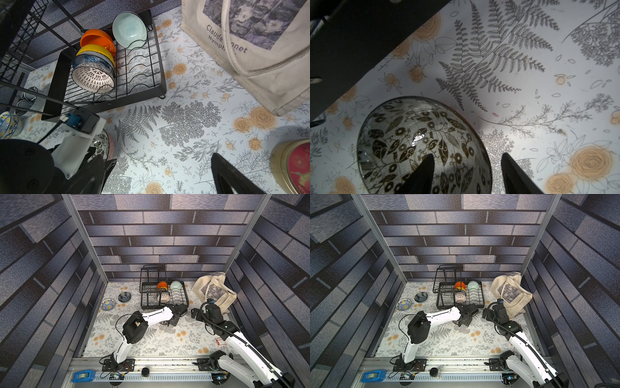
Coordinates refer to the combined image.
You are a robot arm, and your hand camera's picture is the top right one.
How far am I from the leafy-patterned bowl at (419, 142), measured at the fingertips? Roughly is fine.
roughly 0.07 metres

